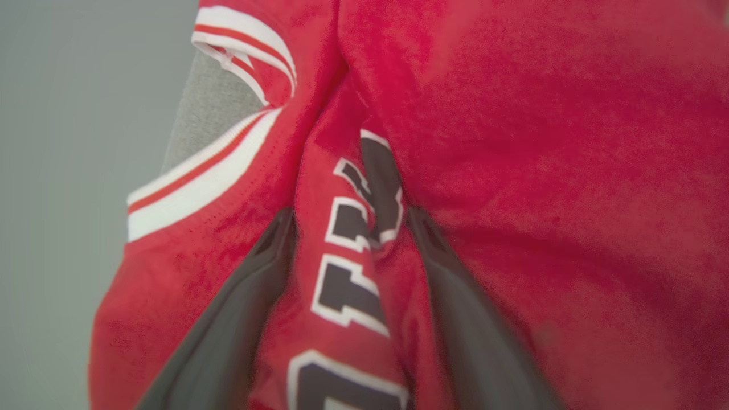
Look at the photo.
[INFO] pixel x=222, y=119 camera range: 151 millimeters
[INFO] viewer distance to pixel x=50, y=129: 308 millimeters
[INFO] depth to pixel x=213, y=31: 127 millimeters
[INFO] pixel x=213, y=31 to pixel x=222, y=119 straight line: 43 millimeters
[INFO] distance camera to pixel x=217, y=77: 150 millimeters
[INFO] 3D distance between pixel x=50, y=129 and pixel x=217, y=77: 327 millimeters
